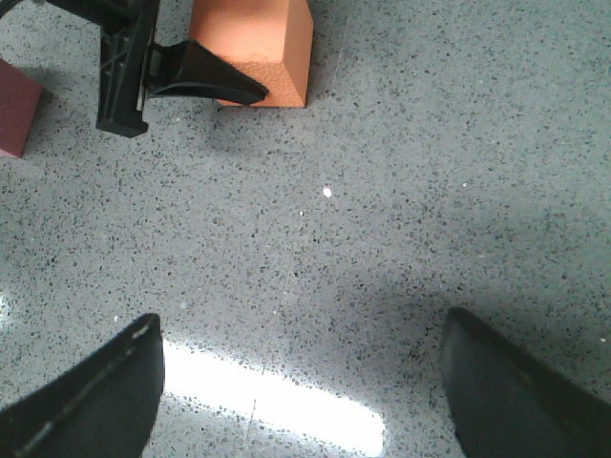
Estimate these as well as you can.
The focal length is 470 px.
Between the point at (107, 182) and the point at (424, 399), the lens is nearest to the point at (424, 399).
In this image, the depth of the point at (531, 291) is roughly 0.264 metres.
The range from the camera to the point at (439, 116) is 0.299 metres.
From the viewpoint of this photo, the point at (260, 19) is 0.268 metres away.
Measured from the camera, the point at (566, 142) is 0.279 metres away.
From the viewpoint of this photo, the point at (328, 289) is 0.286 metres away.
